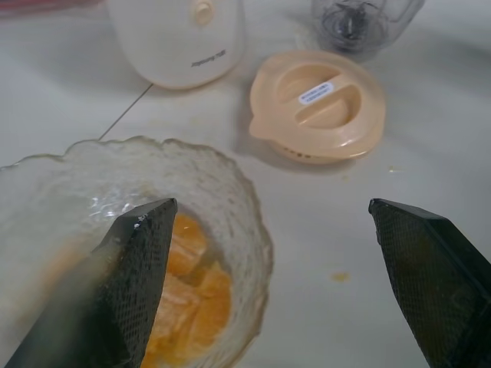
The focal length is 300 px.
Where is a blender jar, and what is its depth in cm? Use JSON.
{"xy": [351, 27], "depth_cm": 33.3}
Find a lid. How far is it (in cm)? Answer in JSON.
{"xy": [317, 105], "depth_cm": 28.0}
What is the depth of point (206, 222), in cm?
21.8
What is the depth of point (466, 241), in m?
0.066
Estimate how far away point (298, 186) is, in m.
0.263
